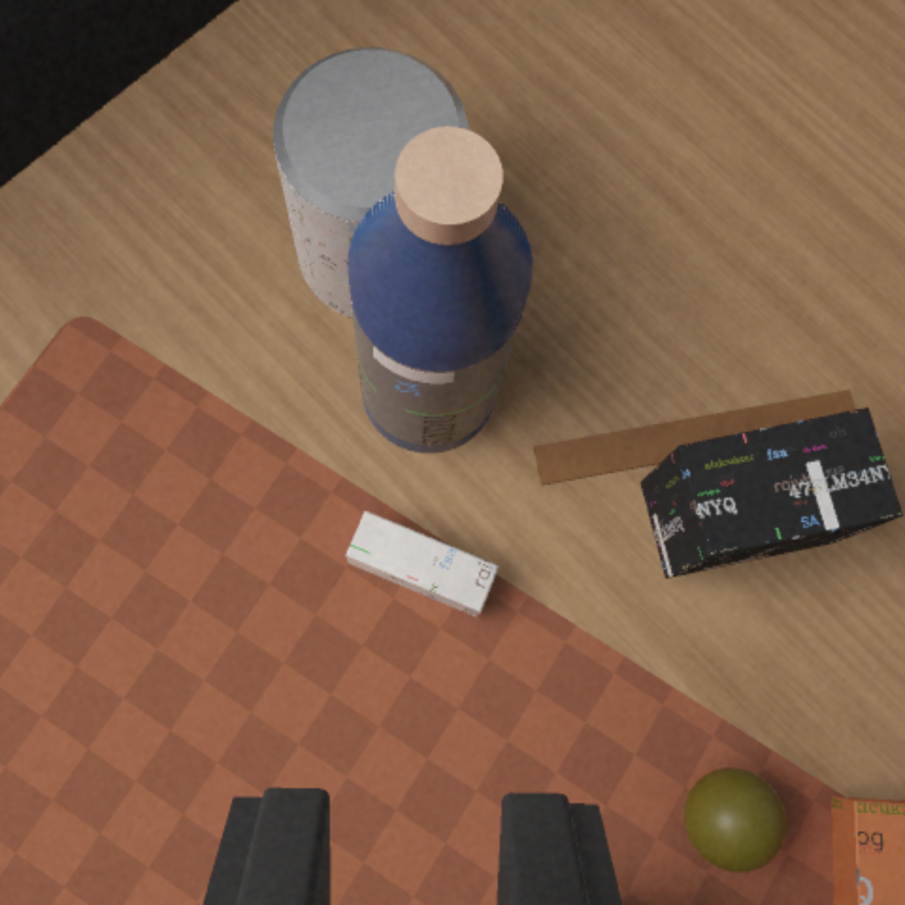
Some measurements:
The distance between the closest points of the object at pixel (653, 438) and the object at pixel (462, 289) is 1.0 inches.
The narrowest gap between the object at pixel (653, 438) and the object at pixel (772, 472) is 0.2 inches.
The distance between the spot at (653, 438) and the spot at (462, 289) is 7.3 inches.
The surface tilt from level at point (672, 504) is 90°.
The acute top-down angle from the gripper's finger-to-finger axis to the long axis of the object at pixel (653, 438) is 12°.
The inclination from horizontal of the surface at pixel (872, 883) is 0°.
